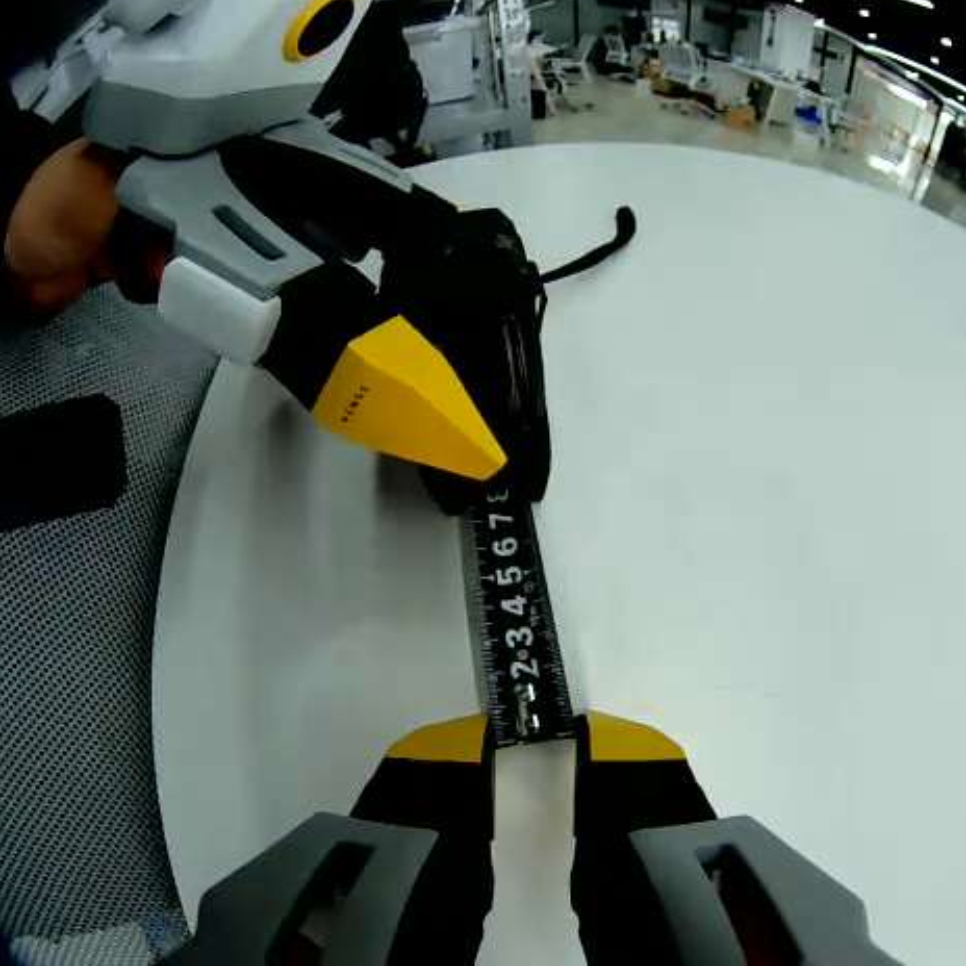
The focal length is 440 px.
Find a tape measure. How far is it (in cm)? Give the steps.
Location: (523, 685)
Edge pixels: (471, 624), (549, 610)
Size in pixels = √((549 - 471)² + (624 - 610)²) = 79 px
True size ≈ 2.2 cm
Depth = focal length × true size / size in pixels = 440 × 2.2 / 79 = 12.3 cm
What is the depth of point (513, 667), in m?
0.114
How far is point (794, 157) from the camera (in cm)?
202.3
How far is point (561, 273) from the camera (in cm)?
22.5
